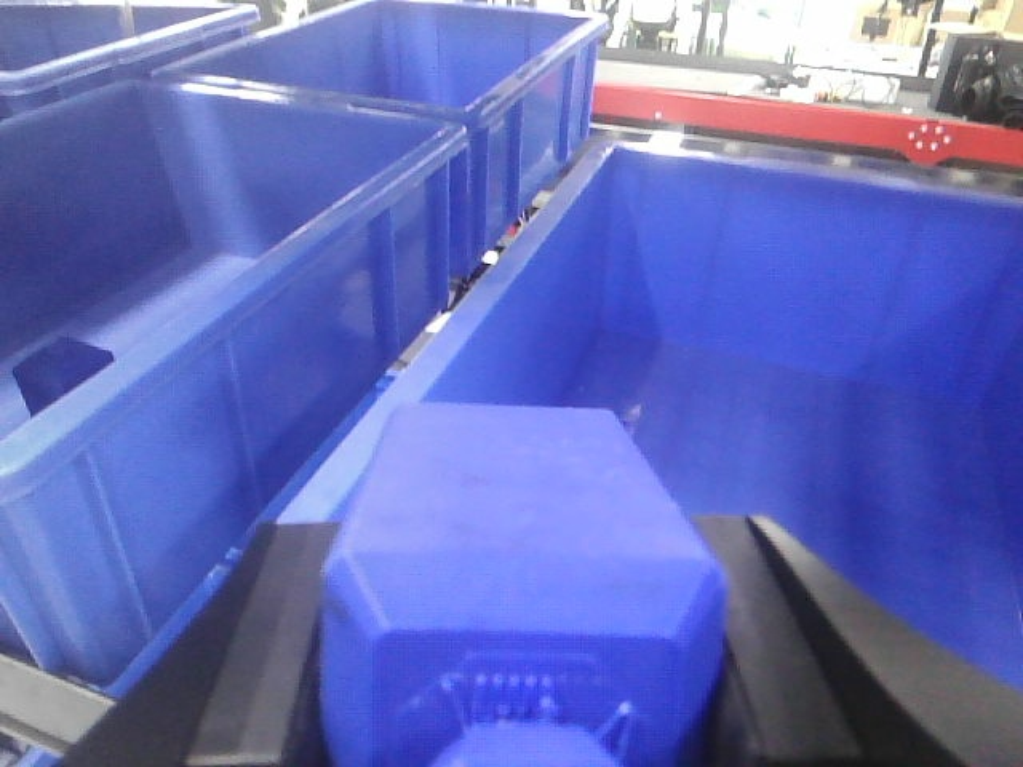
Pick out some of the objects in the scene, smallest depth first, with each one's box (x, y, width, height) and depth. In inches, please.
1. blue plastic bin: [321, 404, 405, 363], 2.8 in
2. blue plastic bin: [283, 149, 740, 540], 25.2 in
3. blue plastic bin: [161, 0, 445, 276], 29.3 in
4. blue plastic bin: [0, 83, 465, 599], 29.7 in
5. blue plastic bin: [0, 3, 259, 115], 38.3 in

